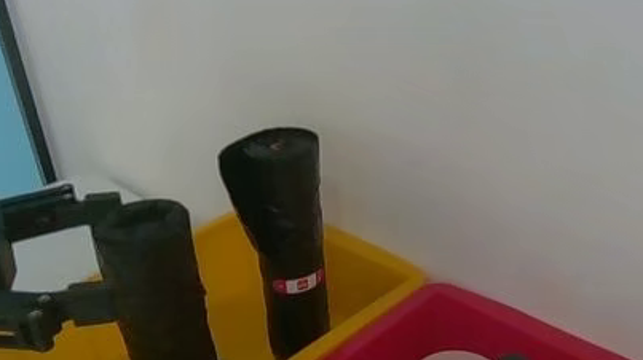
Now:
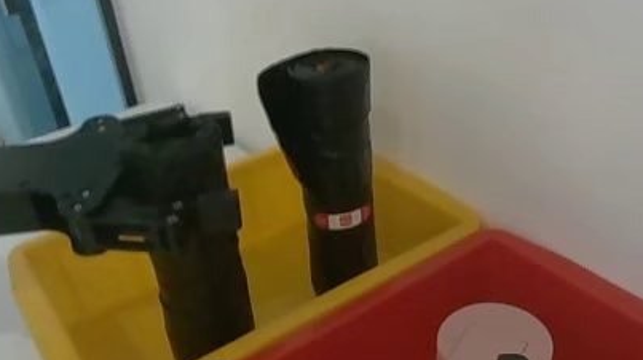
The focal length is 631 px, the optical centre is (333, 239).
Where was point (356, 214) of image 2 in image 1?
[312, 278]
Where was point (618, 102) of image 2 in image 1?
[540, 169]
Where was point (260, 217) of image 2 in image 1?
[209, 285]
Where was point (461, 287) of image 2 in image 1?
[414, 338]
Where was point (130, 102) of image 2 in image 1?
[47, 176]
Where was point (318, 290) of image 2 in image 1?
[276, 352]
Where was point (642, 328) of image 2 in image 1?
out of view
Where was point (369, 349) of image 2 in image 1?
out of view
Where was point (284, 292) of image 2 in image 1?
out of view
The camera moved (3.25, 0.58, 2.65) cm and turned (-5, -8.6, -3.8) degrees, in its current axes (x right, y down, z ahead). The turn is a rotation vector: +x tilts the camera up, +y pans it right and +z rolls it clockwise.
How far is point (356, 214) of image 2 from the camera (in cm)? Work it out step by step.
Same point in image 1: (312, 278)
Lens distortion: small
Without the rotation = (312, 278) rotated by (5, 8.6, 3.8) degrees = (406, 225)
Disparity in x = 406 - 356 = 50 px
Pixels from centre = 406 - 333 = 73 px
Depth = (focal length * move right - pixels from centre * move ahead) / disparity = (631 * 3.25 - 73 * 2.65) / 50 = (2050.75 - 193.45) / 50 = 1857.3 / 50 = 37.1 cm
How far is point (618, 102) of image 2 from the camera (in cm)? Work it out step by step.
Same point in image 1: (540, 169)
Lens distortion: small
Without the rotation = (540, 169) rotated by (5, 8.6, 3.8) degrees = (661, 124)
Disparity in x = 661 - 618 = 43 px
Pixels from centre = 661 - 333 = 328 px
Depth = (focal length * move right - pixels from centre * move ahead) / disparity = (631 * 3.25 - 328 * 2.65) / 43 = (2050.75 - 869.2) / 43 = 1181.55 / 43 = 27.5 cm
